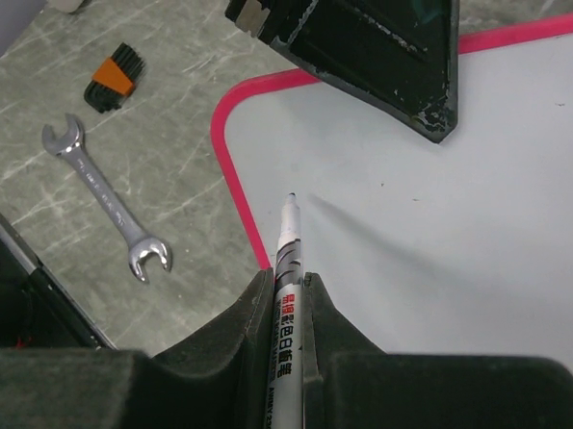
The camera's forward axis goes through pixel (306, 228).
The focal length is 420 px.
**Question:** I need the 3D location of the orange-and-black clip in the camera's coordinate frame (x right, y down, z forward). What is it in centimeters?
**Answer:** [-21.3, -15.2, 45.2]

